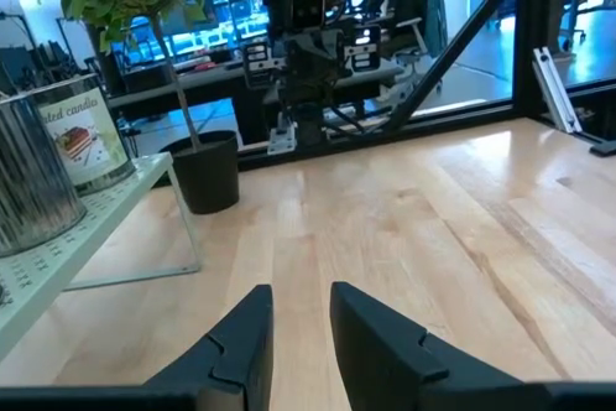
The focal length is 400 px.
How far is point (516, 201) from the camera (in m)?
0.437
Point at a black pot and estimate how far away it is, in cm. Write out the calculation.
Position in the image: (205, 168)
Opposite edges: (178, 182), (236, 163)
Span in the image = √((236 − 178)² + (182 − 163)²) = 61 px
Physical span ≈ 8.9 cm
Depth = focal length × physical span ÷ span in the image = 400 × 8.9 ÷ 61 = 58.4 cm
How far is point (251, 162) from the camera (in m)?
0.745
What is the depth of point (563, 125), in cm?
58.9
